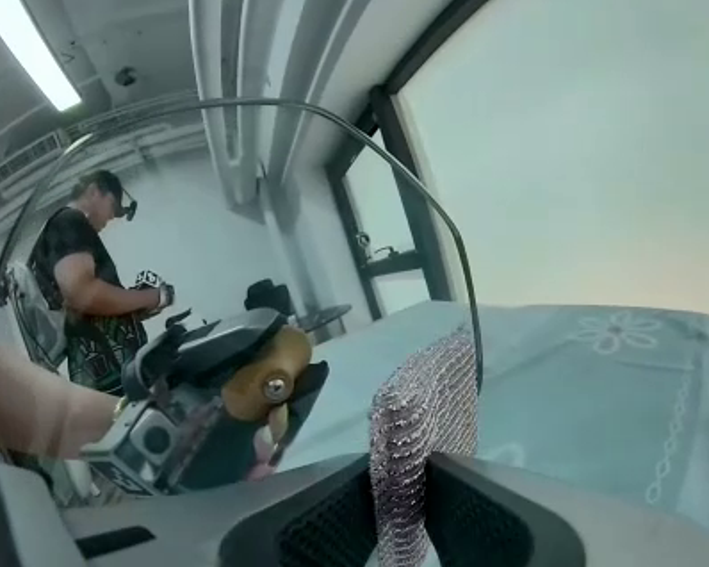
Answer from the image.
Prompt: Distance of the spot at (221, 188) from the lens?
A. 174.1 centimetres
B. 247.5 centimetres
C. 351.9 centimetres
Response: B. 247.5 centimetres

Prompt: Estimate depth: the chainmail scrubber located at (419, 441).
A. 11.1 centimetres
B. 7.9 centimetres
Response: B. 7.9 centimetres

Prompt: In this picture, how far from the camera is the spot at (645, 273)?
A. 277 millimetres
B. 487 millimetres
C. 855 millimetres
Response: B. 487 millimetres

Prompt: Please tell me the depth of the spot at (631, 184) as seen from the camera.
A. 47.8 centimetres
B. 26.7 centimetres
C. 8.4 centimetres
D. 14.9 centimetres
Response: A. 47.8 centimetres

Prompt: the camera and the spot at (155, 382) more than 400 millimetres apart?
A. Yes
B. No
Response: B. No

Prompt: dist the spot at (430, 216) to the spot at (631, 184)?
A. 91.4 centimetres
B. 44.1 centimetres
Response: A. 91.4 centimetres

